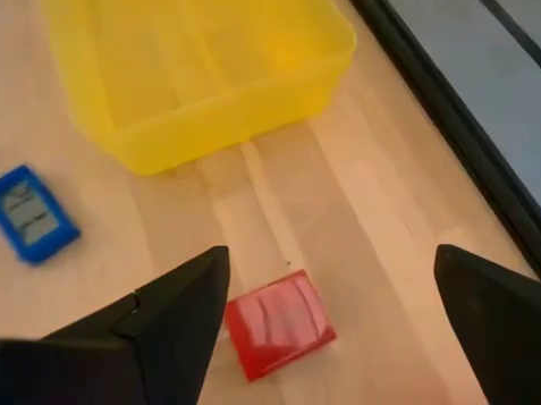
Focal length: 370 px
Scanning the photo from left to right, which object comes up first: the blue block @ (28, 213) or the red block @ (278, 323)? the blue block
In the camera image, which one lacks the other on its left side: the blue block @ (28, 213) or the red block @ (278, 323)? the blue block
